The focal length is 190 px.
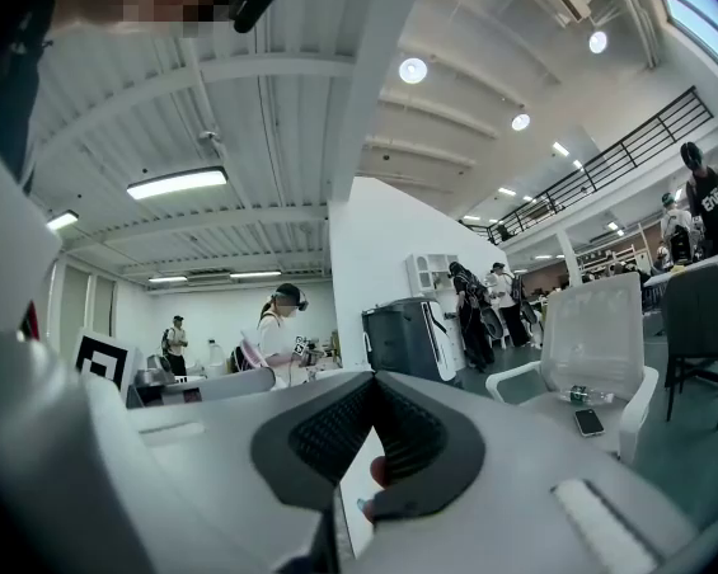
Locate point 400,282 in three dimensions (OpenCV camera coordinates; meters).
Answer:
(0.674, -0.070, 3.034)

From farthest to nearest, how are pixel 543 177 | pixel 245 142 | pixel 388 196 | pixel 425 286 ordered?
pixel 543 177 > pixel 388 196 > pixel 425 286 > pixel 245 142

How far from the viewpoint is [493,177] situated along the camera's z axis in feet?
16.154

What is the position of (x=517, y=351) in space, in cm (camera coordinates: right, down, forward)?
(248.8, 105.9, 240.0)

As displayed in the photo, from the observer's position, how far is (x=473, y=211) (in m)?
6.756

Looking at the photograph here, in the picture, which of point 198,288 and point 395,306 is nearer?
point 395,306

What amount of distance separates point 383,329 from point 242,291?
4.297 meters

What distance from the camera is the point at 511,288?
2.668 meters

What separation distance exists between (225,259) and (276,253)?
1178 mm

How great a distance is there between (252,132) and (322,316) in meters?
3.805

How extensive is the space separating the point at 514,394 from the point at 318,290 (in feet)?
13.766

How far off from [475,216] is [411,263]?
6.508 m

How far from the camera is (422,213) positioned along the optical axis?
345.3cm

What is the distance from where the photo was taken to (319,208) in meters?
2.565

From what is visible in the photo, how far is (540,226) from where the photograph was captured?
3749 millimetres

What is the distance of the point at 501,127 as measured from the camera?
381.7cm

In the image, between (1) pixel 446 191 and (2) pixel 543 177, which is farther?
(1) pixel 446 191

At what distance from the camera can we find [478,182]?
5515 mm

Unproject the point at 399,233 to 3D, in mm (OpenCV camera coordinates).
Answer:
(705, -945, 3216)

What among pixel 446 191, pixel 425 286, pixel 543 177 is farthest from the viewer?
pixel 446 191

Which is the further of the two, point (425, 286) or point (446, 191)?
point (446, 191)

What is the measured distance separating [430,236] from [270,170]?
2.802 meters

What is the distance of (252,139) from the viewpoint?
1.352 metres
